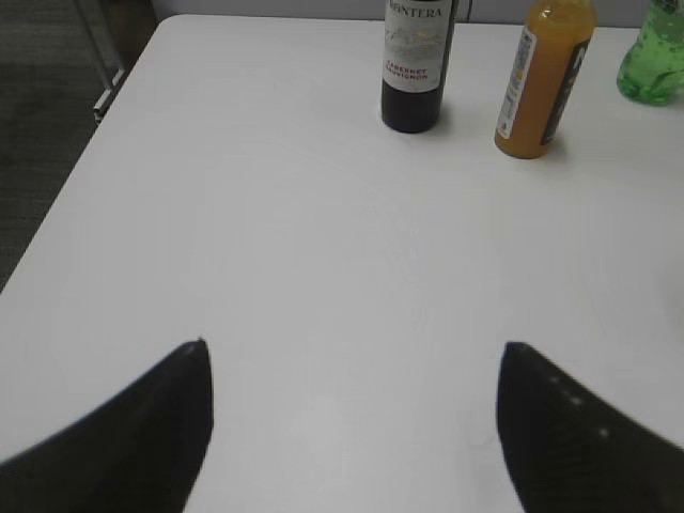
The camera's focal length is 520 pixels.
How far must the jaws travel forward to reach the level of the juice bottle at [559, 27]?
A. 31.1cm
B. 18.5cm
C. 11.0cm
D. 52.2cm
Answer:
A. 31.1cm
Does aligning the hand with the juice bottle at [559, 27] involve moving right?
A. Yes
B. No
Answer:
A. Yes
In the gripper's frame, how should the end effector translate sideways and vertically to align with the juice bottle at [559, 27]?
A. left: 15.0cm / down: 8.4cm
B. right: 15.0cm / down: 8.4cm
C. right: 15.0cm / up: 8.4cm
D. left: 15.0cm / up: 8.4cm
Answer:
C. right: 15.0cm / up: 8.4cm
